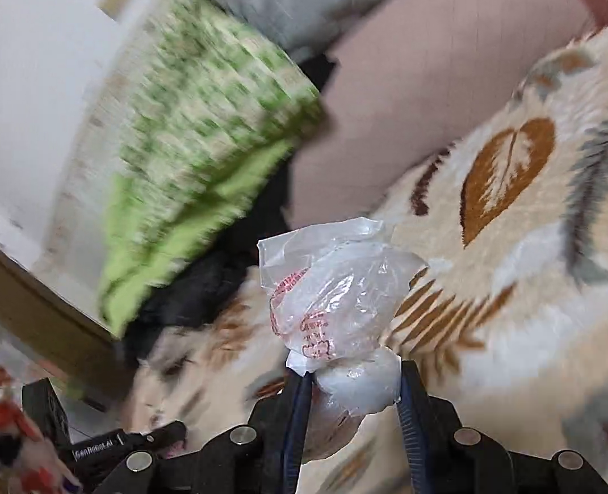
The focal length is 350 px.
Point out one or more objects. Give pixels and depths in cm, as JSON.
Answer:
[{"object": "plastic bag", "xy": [334, 301], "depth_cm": 10.5}]

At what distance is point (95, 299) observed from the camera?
3.860 feet

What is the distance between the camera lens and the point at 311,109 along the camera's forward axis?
45.6 cm

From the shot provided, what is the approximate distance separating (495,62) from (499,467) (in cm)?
48.0

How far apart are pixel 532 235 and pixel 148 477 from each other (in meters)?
0.276

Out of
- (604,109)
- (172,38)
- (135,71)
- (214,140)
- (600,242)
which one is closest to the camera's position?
(600,242)

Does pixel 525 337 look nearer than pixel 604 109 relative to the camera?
Yes

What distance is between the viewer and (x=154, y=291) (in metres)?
0.621

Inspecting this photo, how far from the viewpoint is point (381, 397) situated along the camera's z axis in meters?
0.100

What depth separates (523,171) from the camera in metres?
0.276

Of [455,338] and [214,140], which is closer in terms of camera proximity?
[455,338]

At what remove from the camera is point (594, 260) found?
0.170 meters

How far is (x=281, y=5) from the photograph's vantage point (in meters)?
0.455

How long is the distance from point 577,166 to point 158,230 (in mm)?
627

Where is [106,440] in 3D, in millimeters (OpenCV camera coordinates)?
(-163, 145, 212)

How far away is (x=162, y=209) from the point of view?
57.9 centimetres

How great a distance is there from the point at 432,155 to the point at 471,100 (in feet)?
0.319

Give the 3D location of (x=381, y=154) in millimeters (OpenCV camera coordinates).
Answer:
(106, -130, 468)
